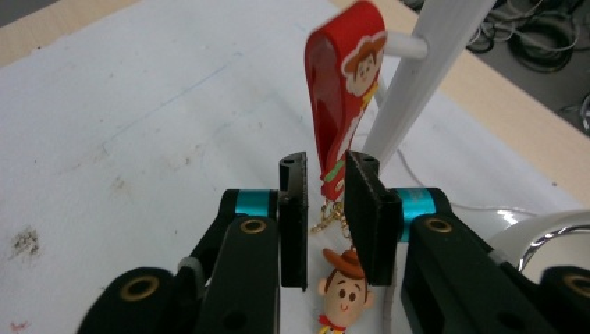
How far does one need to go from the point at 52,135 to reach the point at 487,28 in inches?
54.49

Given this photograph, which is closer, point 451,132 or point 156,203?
point 156,203

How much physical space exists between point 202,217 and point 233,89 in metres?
0.116

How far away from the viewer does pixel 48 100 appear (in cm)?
26.6

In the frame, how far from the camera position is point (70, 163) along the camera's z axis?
0.241m

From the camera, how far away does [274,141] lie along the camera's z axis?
24.7 cm

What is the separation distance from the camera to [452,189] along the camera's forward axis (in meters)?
0.229

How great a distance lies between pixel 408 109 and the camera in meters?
0.144

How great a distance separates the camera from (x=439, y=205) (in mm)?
80

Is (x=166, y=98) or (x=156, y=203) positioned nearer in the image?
(x=156, y=203)

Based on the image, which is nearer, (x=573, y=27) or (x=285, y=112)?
(x=285, y=112)

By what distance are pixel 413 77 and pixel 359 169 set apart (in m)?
0.058

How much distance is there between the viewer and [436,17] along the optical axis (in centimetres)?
10.3

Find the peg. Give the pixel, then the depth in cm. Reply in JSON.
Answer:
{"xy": [405, 46], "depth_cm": 10.6}

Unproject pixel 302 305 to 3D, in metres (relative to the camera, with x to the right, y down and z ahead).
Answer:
(0.005, 0.091, 0.198)

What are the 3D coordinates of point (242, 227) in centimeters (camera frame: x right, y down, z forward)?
(-1.2, 1.4, 6.8)

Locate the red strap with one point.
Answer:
(341, 84)

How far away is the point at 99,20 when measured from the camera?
1.003ft

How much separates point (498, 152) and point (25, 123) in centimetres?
39.6
